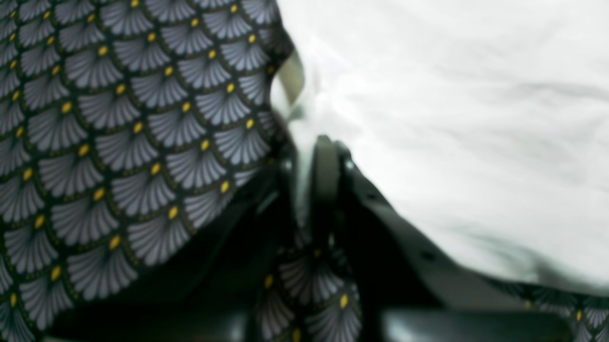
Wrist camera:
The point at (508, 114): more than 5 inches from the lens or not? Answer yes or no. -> yes
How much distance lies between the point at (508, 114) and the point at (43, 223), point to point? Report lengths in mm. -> 267 millimetres
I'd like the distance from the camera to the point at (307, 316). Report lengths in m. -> 0.125 metres
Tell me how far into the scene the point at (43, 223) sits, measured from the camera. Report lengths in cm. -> 12.4 centimetres
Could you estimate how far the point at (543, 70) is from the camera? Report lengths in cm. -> 18.0 centimetres
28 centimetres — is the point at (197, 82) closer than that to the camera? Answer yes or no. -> yes
